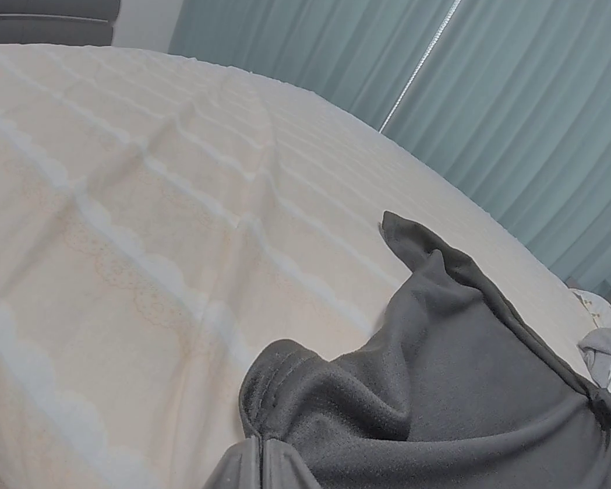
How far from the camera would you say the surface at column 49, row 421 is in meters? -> ~0.067 meters.
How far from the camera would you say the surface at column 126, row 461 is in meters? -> ~0.070 meters.
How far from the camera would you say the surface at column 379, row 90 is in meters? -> ~1.548 meters.
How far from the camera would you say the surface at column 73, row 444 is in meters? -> ~0.066 meters.
